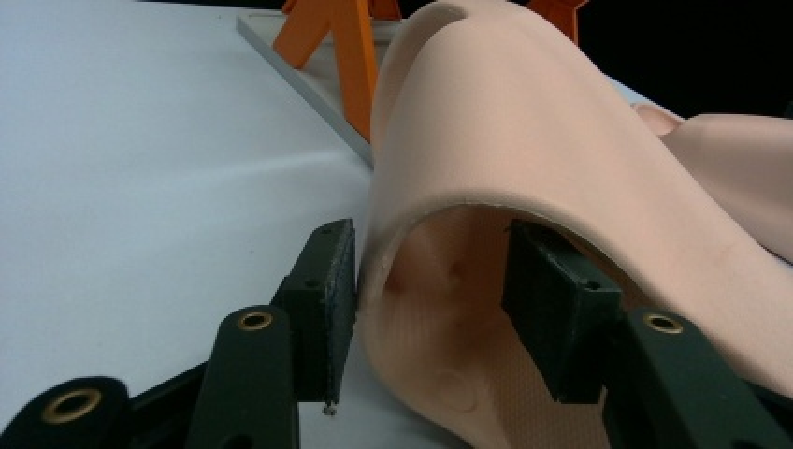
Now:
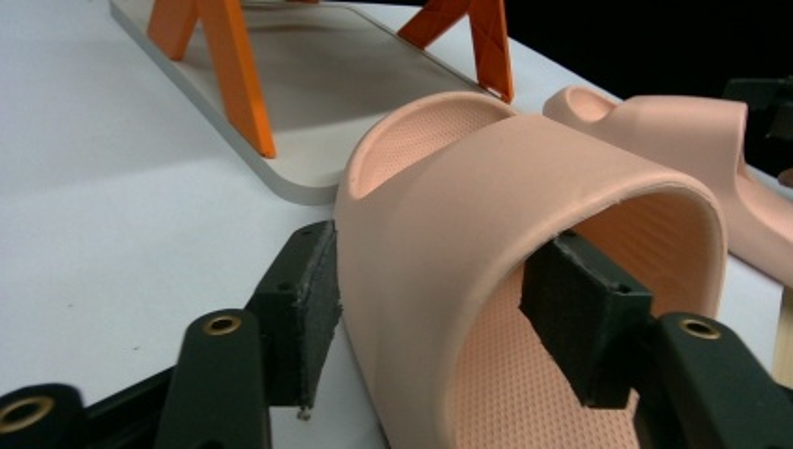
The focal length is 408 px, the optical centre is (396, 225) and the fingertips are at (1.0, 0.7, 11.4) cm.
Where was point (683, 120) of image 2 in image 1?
[751, 139]
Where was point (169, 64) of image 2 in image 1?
[291, 72]
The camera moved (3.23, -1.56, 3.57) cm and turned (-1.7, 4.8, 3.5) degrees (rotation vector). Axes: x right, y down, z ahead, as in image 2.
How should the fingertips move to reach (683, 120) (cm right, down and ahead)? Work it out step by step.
Match in image 1: (751, 139)
Lens distortion: small
Corrected for the turn = (751, 139) rotated by (1.7, -4.8, -3.5) degrees = (691, 113)
Shift in x = 691 - 683 = 8 px, too small to triangulate
Depth by eye ≈ 27.9 cm
Right of the camera ≈ 19.9 cm
Down from the camera ≈ -7.2 cm
From the fingertips = (right, down, depth) - fingertips = (19.9, -7.2, 27.9) - (1.0, 0.7, 11.4) = (18.9, -7.9, 16.5) cm
Would closing now pinch that exact spot? no
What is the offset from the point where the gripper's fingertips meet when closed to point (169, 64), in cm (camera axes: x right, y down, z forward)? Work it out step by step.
Match in image 1: (291, 72)
Lens distortion: small
Corrected for the turn = (291, 72) rotated by (1.7, -4.8, -3.5) degrees = (242, 62)
Shift in x = 242 - 169 = 73 px
Pixels from centre = 242 - 396 = -154 px
Depth = (focal length · move right - pixels from centre · move ahead) / shift = (408 · 3.23 - (-154) · 3.57) / 73 = (1317.84 - (-549.78)) / 73 = 1867.62 / 73 = 25.6 cm
Right of the camera ≈ -14.4 cm
Down from the camera ≈ -10.2 cm
From the fingertips = (right, down, depth) - fingertips = (-14.4, -10.2, 25.6) - (1.0, 0.7, 11.4) = (-15.4, -10.9, 14.2) cm
Would closing now pinch that exact spot? no
